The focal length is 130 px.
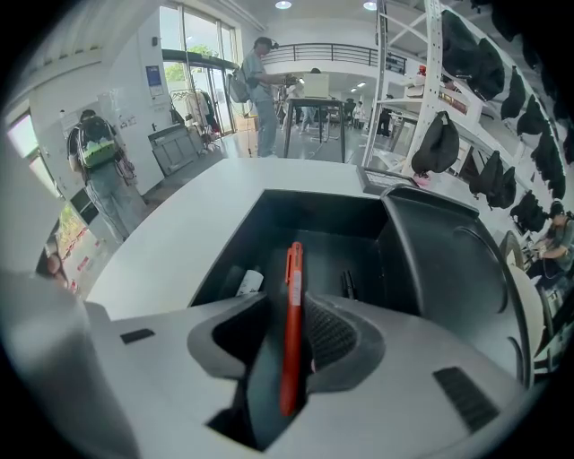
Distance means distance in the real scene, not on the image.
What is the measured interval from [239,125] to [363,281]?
5194mm

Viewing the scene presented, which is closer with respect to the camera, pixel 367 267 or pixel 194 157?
pixel 367 267

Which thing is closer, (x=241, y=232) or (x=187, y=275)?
(x=241, y=232)

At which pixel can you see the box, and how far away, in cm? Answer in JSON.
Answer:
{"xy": [234, 243], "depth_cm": 10.1}

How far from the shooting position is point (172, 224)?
0.647 ft

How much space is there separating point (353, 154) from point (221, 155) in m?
2.27

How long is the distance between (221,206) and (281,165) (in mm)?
197

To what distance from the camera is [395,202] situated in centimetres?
9.4

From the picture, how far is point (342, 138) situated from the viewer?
127.3 centimetres

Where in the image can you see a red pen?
[291, 324]

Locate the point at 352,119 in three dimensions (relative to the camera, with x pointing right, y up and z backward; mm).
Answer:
(2155, 3520, -3414)

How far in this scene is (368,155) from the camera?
33.20 inches

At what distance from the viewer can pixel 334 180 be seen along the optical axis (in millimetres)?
265

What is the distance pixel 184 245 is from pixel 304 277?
6.64 inches

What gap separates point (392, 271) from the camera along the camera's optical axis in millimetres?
99

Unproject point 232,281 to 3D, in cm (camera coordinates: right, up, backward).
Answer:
(-4.4, -4.4, -10.4)

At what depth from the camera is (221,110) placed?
2.94 metres

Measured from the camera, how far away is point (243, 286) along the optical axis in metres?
0.11

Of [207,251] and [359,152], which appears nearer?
[207,251]
